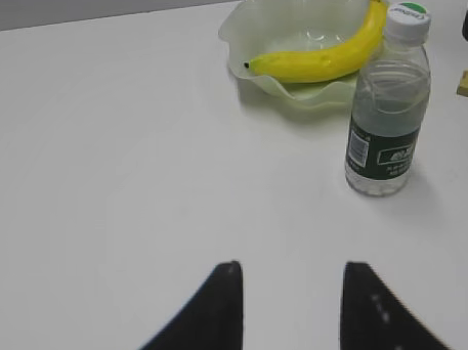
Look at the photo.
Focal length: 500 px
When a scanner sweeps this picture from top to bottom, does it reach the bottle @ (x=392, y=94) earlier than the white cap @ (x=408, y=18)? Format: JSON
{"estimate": "no"}

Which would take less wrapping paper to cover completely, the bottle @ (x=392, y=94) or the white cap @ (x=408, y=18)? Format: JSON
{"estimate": "the white cap"}

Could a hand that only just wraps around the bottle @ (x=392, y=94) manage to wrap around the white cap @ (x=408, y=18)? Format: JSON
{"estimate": "yes"}

